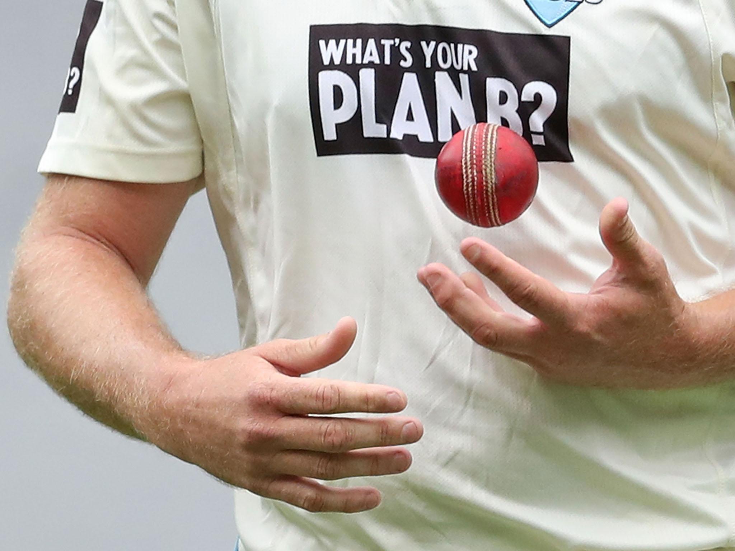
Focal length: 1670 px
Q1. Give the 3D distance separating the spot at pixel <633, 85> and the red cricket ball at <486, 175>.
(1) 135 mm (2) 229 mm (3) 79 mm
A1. (1)

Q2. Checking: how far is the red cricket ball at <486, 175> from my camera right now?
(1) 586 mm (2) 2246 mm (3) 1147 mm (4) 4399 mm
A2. (3)

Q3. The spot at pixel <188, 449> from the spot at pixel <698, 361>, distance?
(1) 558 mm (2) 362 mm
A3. (2)

